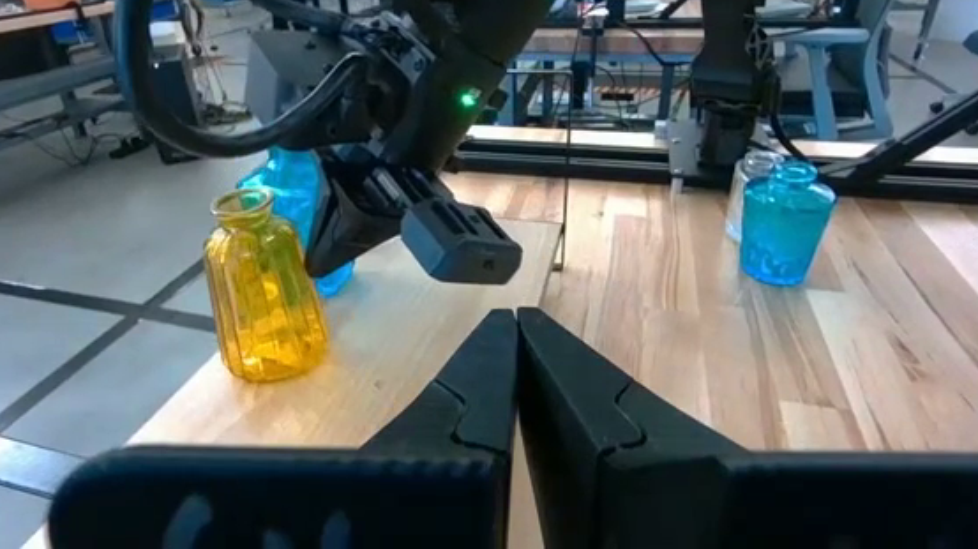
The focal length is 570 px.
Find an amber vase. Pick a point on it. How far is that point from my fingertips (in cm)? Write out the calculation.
Where the fingertips would meet: pixel (521, 336), depth ≈ 11.0 cm
Amber vase: pixel (270, 318), depth ≈ 33.7 cm
Forward = object depth − fingertip depth = 33.7 − 11.0 = 22.7 cm
Right of the fingertips ≈ -12.6 cm
Down from the fingertips ≈ 3.0 cm
Distance = √(forward² + right² + down²) = √(22.7² + (-12.6)² + 3.0²) = 26.1 cm
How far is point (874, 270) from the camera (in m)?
0.504
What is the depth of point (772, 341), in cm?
43.0
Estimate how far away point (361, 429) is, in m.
0.313
